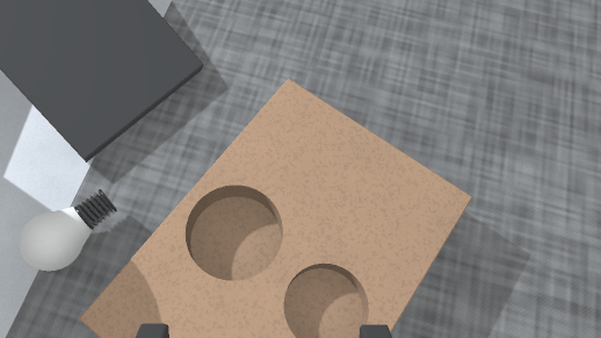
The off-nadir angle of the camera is 22 degrees.
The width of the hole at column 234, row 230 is 3.6 centimeters.
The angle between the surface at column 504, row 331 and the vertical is 90 degrees.
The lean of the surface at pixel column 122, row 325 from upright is 90 degrees.
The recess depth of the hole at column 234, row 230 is 1.4 centimeters.
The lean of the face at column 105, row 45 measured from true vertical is 69 degrees.
